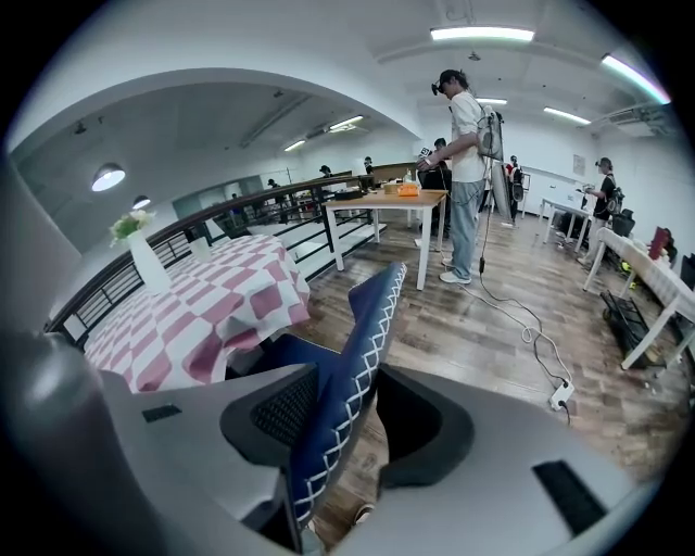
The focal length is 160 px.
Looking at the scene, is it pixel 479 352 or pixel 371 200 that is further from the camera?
pixel 371 200

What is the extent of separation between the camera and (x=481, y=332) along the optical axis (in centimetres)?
91.1

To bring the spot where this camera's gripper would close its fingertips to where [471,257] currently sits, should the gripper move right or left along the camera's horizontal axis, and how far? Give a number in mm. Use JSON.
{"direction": "right", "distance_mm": 1109}

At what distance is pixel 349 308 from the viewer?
1332 mm

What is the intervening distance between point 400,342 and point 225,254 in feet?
3.48

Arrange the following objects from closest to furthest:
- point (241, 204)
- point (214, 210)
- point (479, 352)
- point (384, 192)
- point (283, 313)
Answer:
point (283, 313) < point (479, 352) < point (214, 210) < point (241, 204) < point (384, 192)

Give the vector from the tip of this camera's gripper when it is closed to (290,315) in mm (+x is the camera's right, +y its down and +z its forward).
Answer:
(-143, 32, 313)

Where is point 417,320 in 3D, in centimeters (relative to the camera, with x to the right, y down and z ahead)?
(50.6, 27.0, 111.5)

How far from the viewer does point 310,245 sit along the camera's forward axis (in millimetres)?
2113

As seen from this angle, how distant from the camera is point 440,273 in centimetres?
155.0

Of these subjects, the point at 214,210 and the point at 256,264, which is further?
the point at 214,210

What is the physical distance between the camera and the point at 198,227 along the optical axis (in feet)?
2.92

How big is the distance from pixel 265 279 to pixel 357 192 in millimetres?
1341

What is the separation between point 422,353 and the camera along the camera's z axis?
90.0cm

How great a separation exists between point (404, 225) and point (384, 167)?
3165 mm

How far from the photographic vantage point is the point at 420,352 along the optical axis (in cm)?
90.8

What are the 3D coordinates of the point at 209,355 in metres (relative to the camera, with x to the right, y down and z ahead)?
(-0.238, 0.125, 0.221)

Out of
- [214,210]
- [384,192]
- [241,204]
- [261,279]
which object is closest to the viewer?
[261,279]

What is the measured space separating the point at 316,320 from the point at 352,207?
0.98 metres

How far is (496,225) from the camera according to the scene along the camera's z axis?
263.8cm

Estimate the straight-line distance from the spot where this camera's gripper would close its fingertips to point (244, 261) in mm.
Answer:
494

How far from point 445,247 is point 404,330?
1593 mm

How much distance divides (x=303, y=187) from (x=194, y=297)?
1.57 metres

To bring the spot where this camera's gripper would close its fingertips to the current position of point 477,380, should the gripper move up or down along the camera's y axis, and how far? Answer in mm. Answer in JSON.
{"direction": "down", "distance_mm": 477}

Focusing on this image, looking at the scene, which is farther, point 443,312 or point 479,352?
point 443,312

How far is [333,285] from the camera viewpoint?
1652 millimetres

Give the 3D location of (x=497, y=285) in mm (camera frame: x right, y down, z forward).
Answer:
(1447, 16, 1255)
